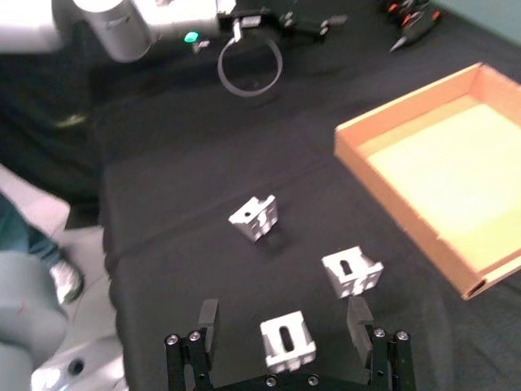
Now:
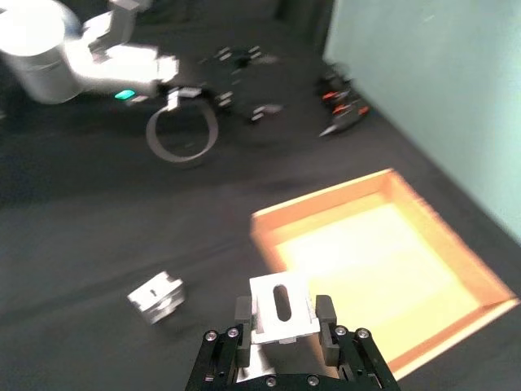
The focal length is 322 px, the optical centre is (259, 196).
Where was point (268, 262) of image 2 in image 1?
[359, 177]
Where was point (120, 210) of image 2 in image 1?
[205, 151]
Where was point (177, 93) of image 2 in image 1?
[239, 24]
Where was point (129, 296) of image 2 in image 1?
[229, 219]
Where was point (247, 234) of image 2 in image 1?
[332, 152]
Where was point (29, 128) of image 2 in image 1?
[113, 97]
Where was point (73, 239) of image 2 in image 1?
[170, 180]
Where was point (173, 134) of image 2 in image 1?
[240, 78]
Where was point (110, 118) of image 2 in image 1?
[179, 76]
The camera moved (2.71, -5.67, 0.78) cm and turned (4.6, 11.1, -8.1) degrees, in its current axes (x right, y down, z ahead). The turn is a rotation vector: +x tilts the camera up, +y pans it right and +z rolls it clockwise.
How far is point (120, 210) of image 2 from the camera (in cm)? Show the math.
Match in image 1: (205, 151)
Lens distortion: small
With the camera's turn undone = (205, 151) rotated by (-4.6, -11.1, 8.1) degrees = (144, 164)
Shift in y = 164 − 210 = -46 px
Pixels from centre = 164 − 196 = -32 px
Depth = (focal length × move down − pixels from centre × move ahead) / shift = (322 × (-5.67) − (-32) × 0.78) / (-46) = (-1825.74 − (-24.96)) / (-46) = -1800.78 / (-46) = 39.1 cm
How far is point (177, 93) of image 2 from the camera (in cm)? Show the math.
Match in image 1: (239, 24)
Lens distortion: small
With the camera's turn undone = (239, 24) rotated by (-4.6, -11.1, 8.1) degrees = (200, 47)
Shift in y = 47 − 93 = -46 px
Pixels from centre = 47 − 196 = -149 px
Depth = (focal length × move down − pixels from centre × move ahead) / shift = (322 × (-5.67) − (-149) × 0.78) / (-46) = (-1825.74 − (-116.22)) / (-46) = -1709.52 / (-46) = 37.2 cm
